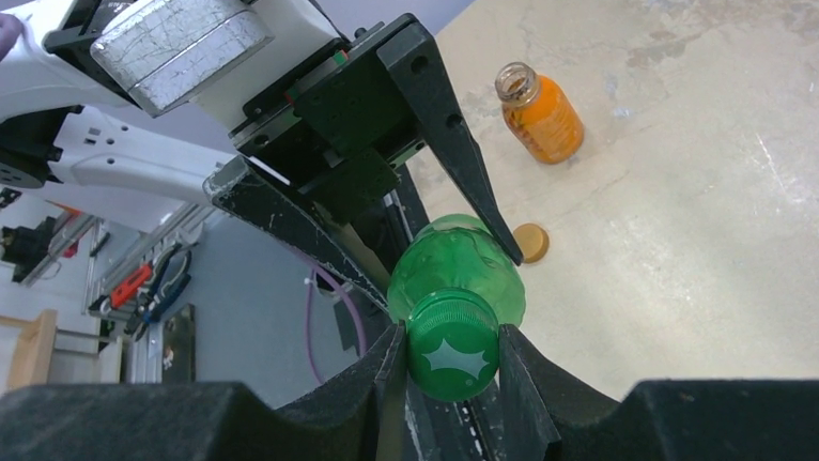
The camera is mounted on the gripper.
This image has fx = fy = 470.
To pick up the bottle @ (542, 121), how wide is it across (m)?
From the image, the width of the bottle @ (542, 121) is estimated at 0.060 meters.
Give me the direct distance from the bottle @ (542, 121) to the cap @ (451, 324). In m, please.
Measured in 3D, the distance from the bottle @ (542, 121) to the cap @ (451, 324) is 0.342 meters.
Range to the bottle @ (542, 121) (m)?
Looking through the camera, the bottle @ (542, 121) is about 0.441 meters away.
